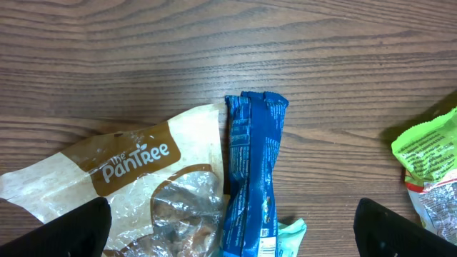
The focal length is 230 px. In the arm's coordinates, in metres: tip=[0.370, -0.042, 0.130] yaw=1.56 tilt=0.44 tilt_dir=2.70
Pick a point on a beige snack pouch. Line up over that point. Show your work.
Beige snack pouch: at (150, 168)
Where the gripper would land: (204, 161)
Error right in the picture ≈ -0.044 m
Error up in the picture ≈ -0.002 m
Picture right, in the arm's axes = (cos(yaw), sin(yaw)) = (cos(1.56), sin(1.56)) = (0.011, 1.000)
Picture up, in the arm's axes = (-sin(yaw), cos(yaw)) = (-1.000, 0.011)
Move = error right · picture right + error up · picture up = -0.044 · (0.011, 1.000) + (-0.002) · (-1.000, 0.011) = (0.002, -0.044) m
Target = tip + move = (0.370, -0.042) + (0.002, -0.044) = (0.372, -0.086) m
Distance to move = √(0.002² + (-0.044)²) = 0.044 m
Lined up before the move (within 0.02 m)? 0.044 ≥ 0.02, so no
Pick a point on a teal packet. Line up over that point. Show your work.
Teal packet: at (290, 233)
Where the gripper would land: (204, 161)
Error right in the picture ≈ 0.089 m
Error up in the picture ≈ -0.079 m
Picture right, in the arm's axes = (cos(yaw), sin(yaw)) = (cos(1.56), sin(1.56)) = (0.011, 1.000)
Picture up, in the arm's axes = (-sin(yaw), cos(yaw)) = (-1.000, 0.011)
Move = error right · picture right + error up · picture up = 0.089 · (0.011, 1.000) + (-0.079) · (-1.000, 0.011) = (0.080, 0.088) m
Target = tip + move = (0.370, -0.042) + (0.080, 0.088) = (0.450, 0.046) m
Distance to move = √(0.080² + 0.088²) = 0.119 m
Lined up before the move (within 0.02 m)? 0.119 ≥ 0.02, so no
